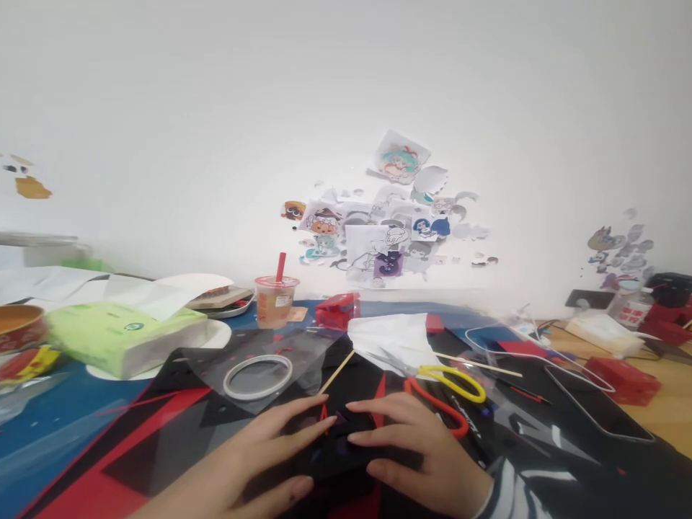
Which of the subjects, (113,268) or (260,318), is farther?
(113,268)

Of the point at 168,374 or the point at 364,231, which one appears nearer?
the point at 168,374

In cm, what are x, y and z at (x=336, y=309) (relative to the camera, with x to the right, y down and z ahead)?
(-2.0, 16.4, 58.1)

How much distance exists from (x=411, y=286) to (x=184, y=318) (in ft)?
1.790

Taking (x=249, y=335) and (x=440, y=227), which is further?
(x=440, y=227)

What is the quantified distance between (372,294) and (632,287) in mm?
918

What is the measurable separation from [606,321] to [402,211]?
799mm

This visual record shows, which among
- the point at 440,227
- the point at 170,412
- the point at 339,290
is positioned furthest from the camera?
the point at 339,290

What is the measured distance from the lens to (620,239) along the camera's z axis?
25.89 inches

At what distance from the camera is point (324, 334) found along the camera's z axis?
1.602 feet

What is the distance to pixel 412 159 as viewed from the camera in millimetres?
563

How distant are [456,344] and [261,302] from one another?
0.412 m

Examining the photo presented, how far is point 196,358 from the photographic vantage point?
401 millimetres

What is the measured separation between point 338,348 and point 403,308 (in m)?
0.567

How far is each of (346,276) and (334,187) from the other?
1.065 feet

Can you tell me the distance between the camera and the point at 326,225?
63.6 centimetres

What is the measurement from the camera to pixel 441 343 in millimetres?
448

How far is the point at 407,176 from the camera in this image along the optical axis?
58.0 cm

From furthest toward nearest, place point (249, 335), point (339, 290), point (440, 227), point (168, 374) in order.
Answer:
point (339, 290), point (440, 227), point (249, 335), point (168, 374)

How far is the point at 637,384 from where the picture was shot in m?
0.363

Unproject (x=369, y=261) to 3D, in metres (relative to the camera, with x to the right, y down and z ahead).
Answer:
(0.071, 0.007, 0.663)

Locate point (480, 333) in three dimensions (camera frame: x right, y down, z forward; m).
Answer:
(0.337, 0.246, 0.534)

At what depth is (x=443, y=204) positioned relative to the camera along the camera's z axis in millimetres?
612
